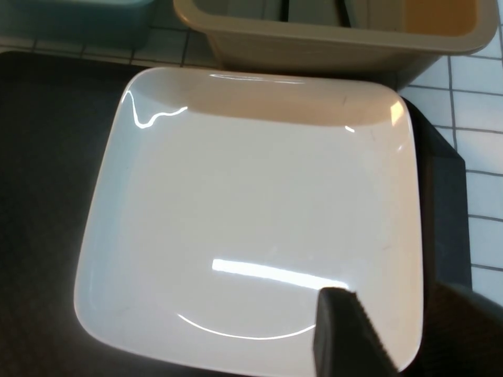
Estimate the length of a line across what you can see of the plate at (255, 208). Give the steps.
True size ~ 24.7 cm
Opposite edges: (89, 212), (420, 237)
Size in pixels = sqrt((420 - 89)**2 + (237 - 212)**2) = 332 px
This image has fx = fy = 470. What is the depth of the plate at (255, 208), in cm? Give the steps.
Depth = focal length * true size / size in pixels = 470 * 24.7 / 332 = 35.0 cm
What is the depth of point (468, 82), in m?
0.422
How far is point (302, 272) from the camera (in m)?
0.350
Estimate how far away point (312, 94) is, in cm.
39.5
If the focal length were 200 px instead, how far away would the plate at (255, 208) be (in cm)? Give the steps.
Depth = focal length * true size / size in pixels = 200 * 24.7 / 332 = 14.9 cm
